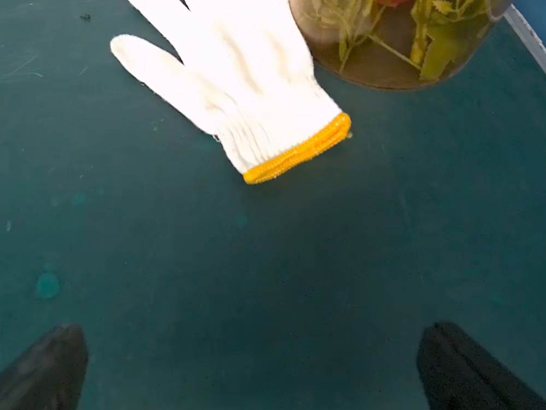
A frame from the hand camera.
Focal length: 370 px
Work out how far the white glove is from the camera's viewpoint. Write numbers in words.
Answer: Ten inches
Do we move right or left to line up with the yellow cuff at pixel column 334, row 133?
Answer: Right
How far ahead of the fingertips, along the approach axis, is the yellow cuff? Write numbers in words.
Answer: Six inches
